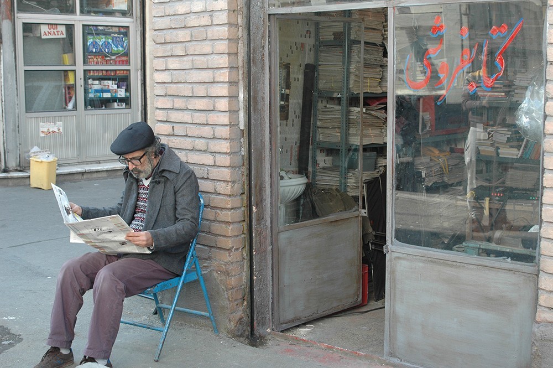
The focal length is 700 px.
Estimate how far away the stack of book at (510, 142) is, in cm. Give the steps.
Opposite edges: (492, 139), (525, 139)
Physical size: about 17.4 cm
Size in pixels = 525 - 492 = 33 px
Distance = focal length * physical size / size in pixels = 700 * 17.4 / 33 = 369.1 cm
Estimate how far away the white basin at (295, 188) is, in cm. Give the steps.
Opposite edges: (287, 173), (287, 203)
Physical size: about 21.6 cm
Size in pixels = 203 - 173 = 30 px
Distance = focal length * physical size / size in pixels = 700 * 21.6 / 30 = 504.0 cm
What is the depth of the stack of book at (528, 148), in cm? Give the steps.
Opposite edges: (519, 151), (540, 151)
Physical size: about 10.8 cm
Size in pixels = 540 - 519 = 21 px
Distance = focal length * physical size / size in pixels = 700 * 10.8 / 21 = 360.0 cm
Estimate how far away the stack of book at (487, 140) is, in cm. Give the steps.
Opposite edges: (482, 124), (486, 155)
Physical size: about 16.8 cm
Size in pixels = sqrt((486 - 482)^2 + (155 - 124)^2) = 31 px
Distance = focal length * physical size / size in pixels = 700 * 16.8 / 31 = 379.4 cm
